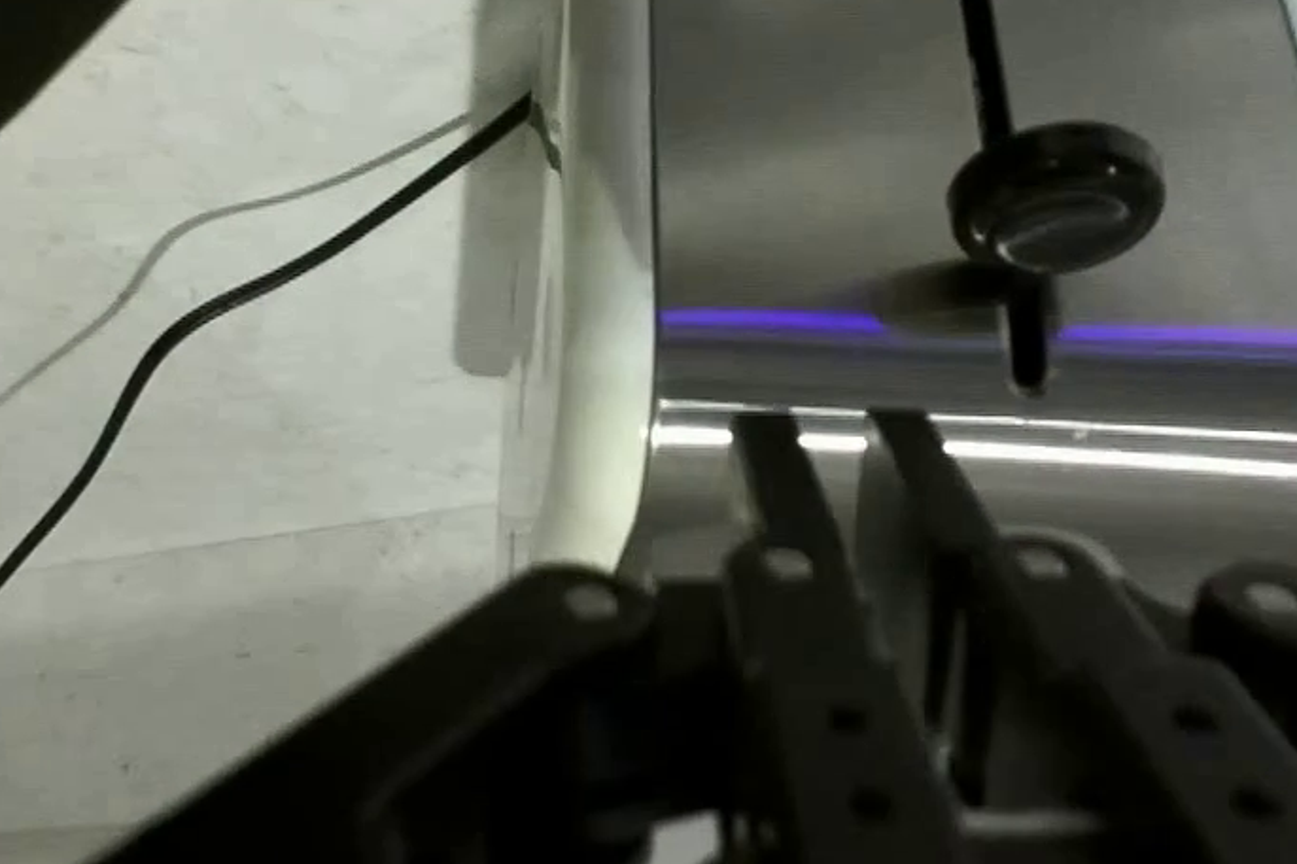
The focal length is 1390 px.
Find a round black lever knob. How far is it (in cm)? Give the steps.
Pixel: (1061, 193)
Endpoints: (949, 220), (1161, 178)
Size in pixels = √((1161 - 949)² + (220 - 178)²) = 216 px
Actual size ≈ 3.2 cm
Distance = focal length × actual size / size in pixels = 1390 × 3.2 / 216 = 20.6 cm
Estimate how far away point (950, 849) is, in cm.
8.4
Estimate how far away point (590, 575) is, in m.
0.123
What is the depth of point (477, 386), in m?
0.599
